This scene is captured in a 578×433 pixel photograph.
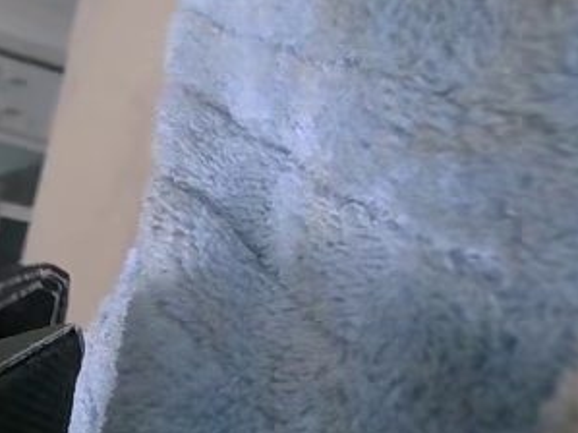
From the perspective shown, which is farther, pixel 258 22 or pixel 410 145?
pixel 258 22

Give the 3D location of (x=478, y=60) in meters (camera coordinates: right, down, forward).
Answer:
(0.017, -0.014, 0.069)

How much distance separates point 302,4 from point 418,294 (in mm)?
45

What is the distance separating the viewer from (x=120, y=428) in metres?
0.094

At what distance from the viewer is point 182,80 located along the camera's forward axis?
12.3cm

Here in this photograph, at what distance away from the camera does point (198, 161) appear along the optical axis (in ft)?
0.357

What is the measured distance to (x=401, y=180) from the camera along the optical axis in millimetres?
74

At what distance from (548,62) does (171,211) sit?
0.059 meters

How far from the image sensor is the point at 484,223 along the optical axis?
0.217ft

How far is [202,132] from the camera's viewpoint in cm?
11.1

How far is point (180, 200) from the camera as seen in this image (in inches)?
4.22

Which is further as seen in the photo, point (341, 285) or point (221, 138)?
point (221, 138)

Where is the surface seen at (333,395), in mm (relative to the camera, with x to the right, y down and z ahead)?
(4, 17, 73)

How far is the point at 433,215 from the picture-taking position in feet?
0.229

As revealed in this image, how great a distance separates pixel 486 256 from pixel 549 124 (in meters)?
0.012

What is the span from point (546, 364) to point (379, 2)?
0.040 m

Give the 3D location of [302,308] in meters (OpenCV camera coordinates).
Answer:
(0.001, 0.010, 0.080)

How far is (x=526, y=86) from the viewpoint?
0.215 ft

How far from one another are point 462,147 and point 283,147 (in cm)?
2.8
